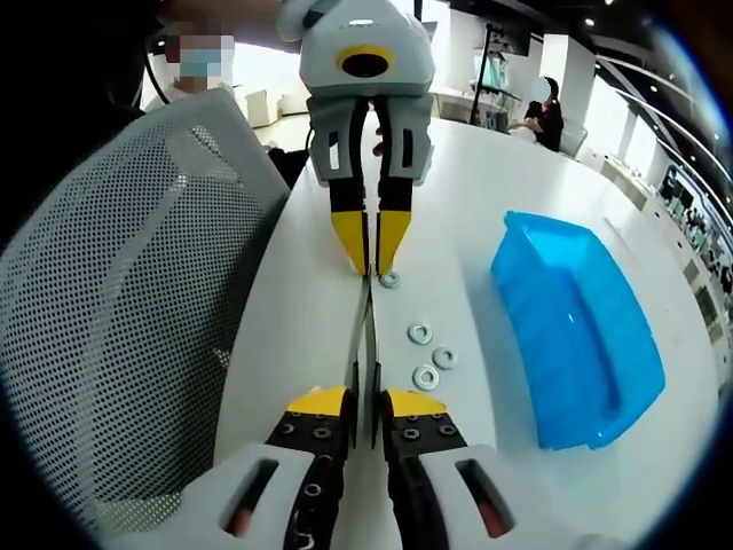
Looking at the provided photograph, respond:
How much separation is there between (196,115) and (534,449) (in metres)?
0.370

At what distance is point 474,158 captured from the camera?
1.212 ft

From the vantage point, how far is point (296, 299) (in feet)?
0.528

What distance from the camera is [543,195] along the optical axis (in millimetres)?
306

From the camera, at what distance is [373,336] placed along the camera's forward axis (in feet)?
0.478

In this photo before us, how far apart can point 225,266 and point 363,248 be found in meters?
0.123

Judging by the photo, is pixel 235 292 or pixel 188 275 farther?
pixel 235 292

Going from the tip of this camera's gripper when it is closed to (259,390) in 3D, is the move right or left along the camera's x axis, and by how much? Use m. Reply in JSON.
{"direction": "left", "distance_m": 0.067}

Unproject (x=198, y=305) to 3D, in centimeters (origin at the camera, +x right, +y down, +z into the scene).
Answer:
(-13.0, 1.9, 15.0)

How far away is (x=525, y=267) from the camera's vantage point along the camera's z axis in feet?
0.449

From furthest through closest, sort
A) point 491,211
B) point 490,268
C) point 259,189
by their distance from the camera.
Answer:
point 491,211 → point 259,189 → point 490,268

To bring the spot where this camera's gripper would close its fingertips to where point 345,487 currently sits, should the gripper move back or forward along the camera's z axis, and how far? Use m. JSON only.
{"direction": "back", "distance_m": 0.039}

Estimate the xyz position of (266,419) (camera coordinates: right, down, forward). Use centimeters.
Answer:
(-5.7, 7.6, 10.7)

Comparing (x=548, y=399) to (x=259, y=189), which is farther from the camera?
(x=259, y=189)

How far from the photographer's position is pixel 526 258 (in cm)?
13.5

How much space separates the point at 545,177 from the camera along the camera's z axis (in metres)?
0.372

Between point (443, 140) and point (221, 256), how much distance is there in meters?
0.461

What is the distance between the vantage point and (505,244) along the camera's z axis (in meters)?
0.160

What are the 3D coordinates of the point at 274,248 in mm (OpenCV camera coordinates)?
(-82, -27, 193)

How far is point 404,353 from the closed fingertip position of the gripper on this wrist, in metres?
0.028

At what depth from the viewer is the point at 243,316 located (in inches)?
5.85

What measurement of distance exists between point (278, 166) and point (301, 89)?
379.3 cm

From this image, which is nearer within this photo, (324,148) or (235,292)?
(324,148)

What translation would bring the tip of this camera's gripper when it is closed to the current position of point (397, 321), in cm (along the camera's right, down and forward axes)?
(1.4, -3.5, 2.8)

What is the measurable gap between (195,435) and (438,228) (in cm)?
26.9

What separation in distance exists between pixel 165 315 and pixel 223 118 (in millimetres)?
193

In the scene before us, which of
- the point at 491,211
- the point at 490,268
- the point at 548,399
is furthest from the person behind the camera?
the point at 491,211
